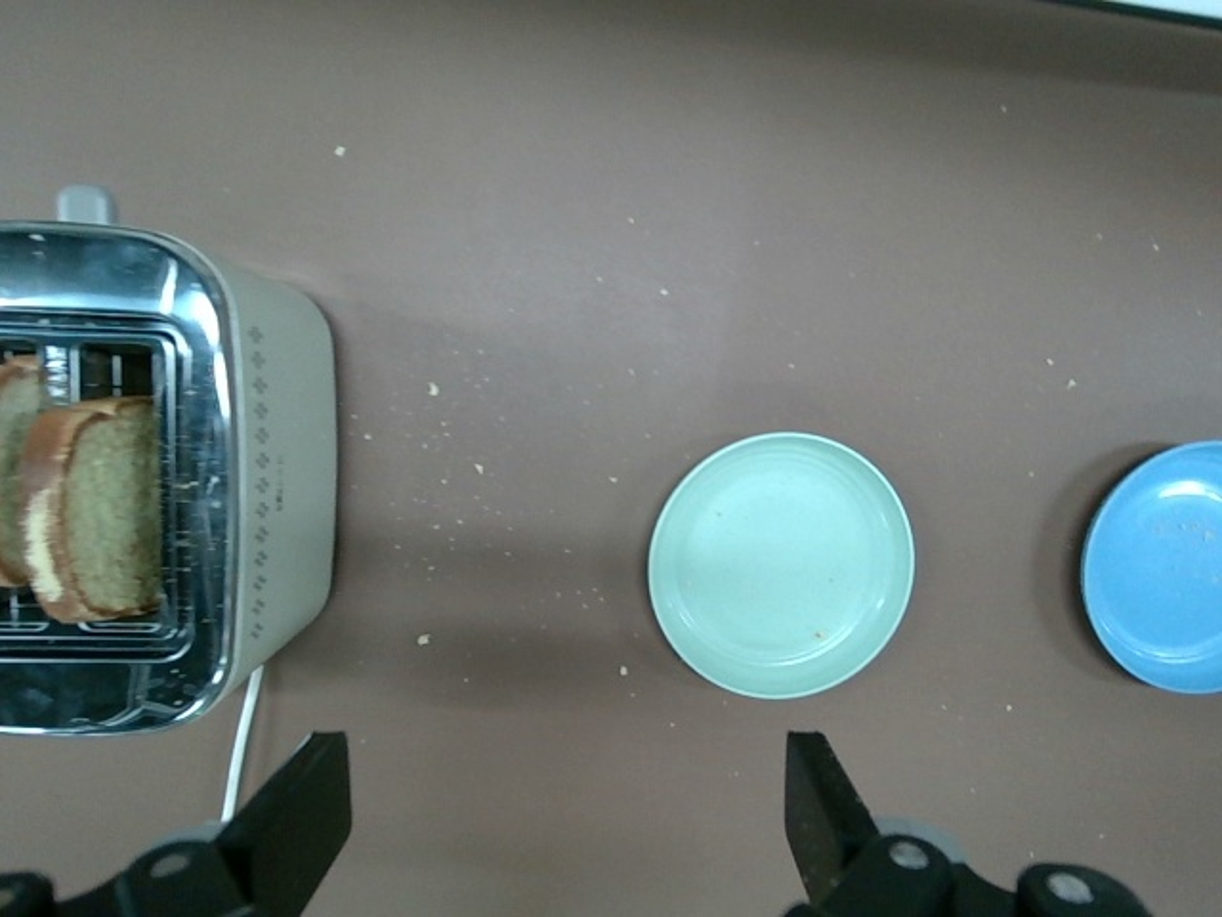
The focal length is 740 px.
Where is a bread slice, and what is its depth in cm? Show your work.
Position in the image: (90, 469)
Edges: (88, 402), (95, 620)
Size in pixels = √((95 − 88)² + (620 − 402)²) = 218 px
Actual size ≈ 10.0 cm
Depth = focal length × actual size / size in pixels = 740 × 10.0 / 218 = 33.9 cm
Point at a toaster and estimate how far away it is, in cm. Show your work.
Position in the image: (125, 310)
Edges: (168, 237), (168, 725)
Size in pixels = 725 − 237 = 488 px
Actual size ≈ 23.8 cm
Depth = focal length × actual size / size in pixels = 740 × 23.8 / 488 = 36.1 cm
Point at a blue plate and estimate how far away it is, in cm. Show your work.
Position in the image: (1152, 558)
Edges: (1152, 459), (1152, 682)
Size in pixels = 682 − 459 = 223 px
Actual size ≈ 17.6 cm
Depth = focal length × actual size / size in pixels = 740 × 17.6 / 223 = 58.4 cm
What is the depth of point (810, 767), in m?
0.13
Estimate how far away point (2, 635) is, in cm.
35.4
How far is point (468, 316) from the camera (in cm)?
53.3
